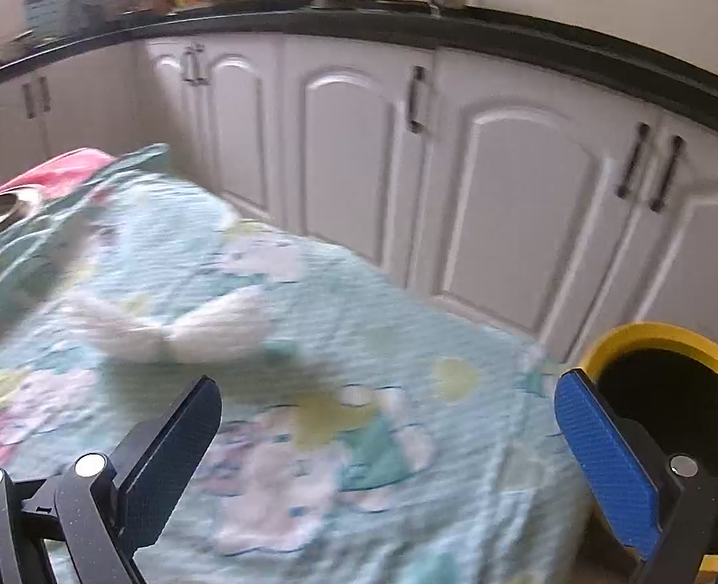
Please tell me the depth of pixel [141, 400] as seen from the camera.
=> From the viewpoint of this photo, pixel [141, 400] is 21.8 cm away.
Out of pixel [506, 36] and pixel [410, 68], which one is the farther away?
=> Out of pixel [506, 36] and pixel [410, 68], the one further from the camera is pixel [410, 68].
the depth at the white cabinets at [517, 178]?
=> From the lens, the white cabinets at [517, 178] are about 65.3 cm away.
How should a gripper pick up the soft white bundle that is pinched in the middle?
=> Gently, by its narrow middle
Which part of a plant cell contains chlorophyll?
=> The chloroplast
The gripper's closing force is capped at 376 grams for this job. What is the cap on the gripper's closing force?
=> 376 grams
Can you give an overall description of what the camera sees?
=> A gripper with blue pads reaches over a light blue cloth printed with cartoon figures, where a soft white bundle lies. A dark container with a yellow rim is at the right, and white cabinets under a dark countertop fill the background.
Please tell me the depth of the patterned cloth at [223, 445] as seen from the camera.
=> The camera's distance to the patterned cloth at [223, 445] comes out to 20.4 cm.
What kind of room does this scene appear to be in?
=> It appears to be a kitchen.
